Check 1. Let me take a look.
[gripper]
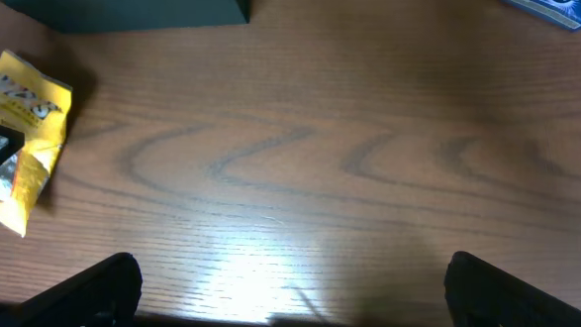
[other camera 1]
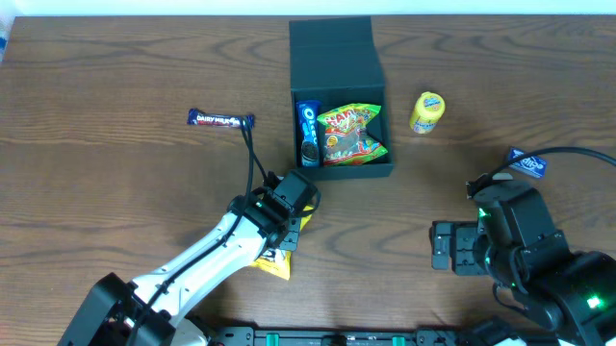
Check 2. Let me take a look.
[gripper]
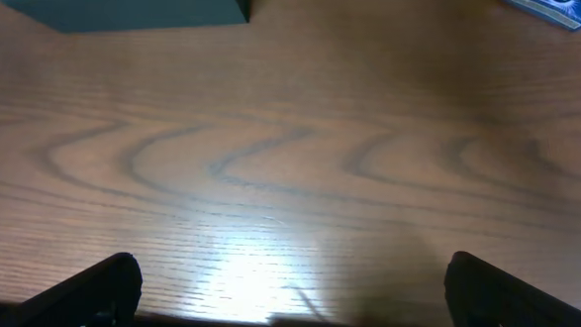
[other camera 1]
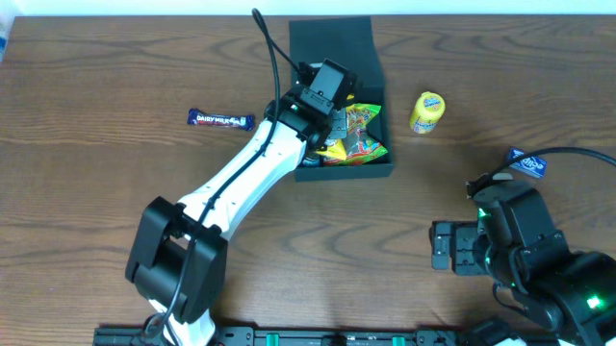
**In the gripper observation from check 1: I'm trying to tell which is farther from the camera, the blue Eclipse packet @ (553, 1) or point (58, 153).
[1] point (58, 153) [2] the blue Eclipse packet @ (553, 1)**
[1]

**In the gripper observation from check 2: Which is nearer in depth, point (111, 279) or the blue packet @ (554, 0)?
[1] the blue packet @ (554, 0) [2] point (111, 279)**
[2]

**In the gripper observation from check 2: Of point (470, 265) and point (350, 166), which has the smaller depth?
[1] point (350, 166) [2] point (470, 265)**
[2]

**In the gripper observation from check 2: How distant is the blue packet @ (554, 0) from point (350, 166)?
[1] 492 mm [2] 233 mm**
[2]

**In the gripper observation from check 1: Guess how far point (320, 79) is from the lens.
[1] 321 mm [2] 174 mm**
[1]

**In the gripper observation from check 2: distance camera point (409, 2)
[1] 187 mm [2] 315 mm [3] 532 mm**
[2]

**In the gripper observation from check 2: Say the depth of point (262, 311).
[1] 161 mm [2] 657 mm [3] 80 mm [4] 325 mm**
[4]

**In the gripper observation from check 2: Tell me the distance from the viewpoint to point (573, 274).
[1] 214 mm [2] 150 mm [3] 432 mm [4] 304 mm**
[4]

